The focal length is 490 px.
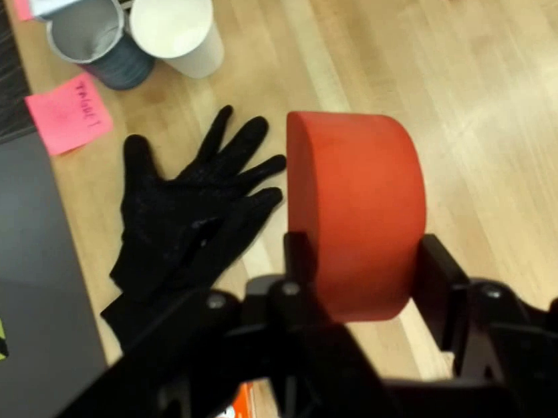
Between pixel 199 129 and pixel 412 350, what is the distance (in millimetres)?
327

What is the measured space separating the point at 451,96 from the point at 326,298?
412 millimetres

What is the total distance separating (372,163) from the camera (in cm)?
15.6

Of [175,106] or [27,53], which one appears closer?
[175,106]

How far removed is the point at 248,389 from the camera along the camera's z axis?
49.5cm

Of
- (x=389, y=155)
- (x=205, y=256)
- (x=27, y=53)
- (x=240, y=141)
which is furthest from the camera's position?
(x=27, y=53)

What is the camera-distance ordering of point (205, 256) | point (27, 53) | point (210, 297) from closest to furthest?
point (210, 297) < point (205, 256) < point (27, 53)

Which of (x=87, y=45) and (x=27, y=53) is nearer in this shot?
(x=87, y=45)

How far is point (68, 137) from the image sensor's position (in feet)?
1.885

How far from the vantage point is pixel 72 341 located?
1.652 metres

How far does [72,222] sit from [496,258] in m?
0.462

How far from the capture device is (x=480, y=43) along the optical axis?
508mm

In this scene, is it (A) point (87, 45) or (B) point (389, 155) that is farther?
(A) point (87, 45)

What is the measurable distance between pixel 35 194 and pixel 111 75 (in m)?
1.380

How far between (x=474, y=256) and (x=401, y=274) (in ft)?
1.208

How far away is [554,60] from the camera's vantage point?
1.624 ft

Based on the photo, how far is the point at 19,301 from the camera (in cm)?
168.8

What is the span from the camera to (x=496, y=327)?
10.4cm

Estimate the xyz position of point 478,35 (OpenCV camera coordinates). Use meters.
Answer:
(0.206, -0.180, 0.510)

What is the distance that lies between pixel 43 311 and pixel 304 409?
1.807 meters

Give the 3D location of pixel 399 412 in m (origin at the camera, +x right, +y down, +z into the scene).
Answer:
(0.019, 0.032, 0.076)

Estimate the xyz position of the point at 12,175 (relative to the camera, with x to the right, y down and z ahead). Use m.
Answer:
(-0.945, -0.120, 1.733)

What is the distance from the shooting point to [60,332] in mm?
1661
